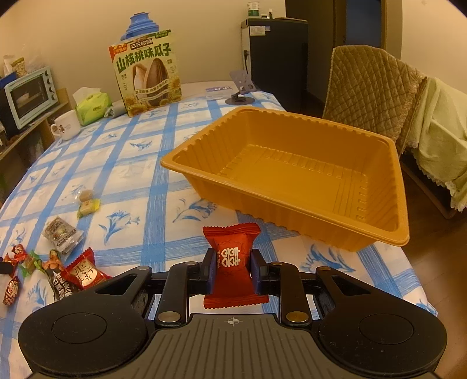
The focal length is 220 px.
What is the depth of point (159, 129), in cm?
48.2
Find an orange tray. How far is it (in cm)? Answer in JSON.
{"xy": [326, 180], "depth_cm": 29.9}
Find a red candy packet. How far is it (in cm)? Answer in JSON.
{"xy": [81, 273], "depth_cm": 17.4}
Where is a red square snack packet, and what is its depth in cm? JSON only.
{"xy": [232, 242], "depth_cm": 13.9}
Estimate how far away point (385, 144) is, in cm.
26.1
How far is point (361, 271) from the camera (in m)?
0.191
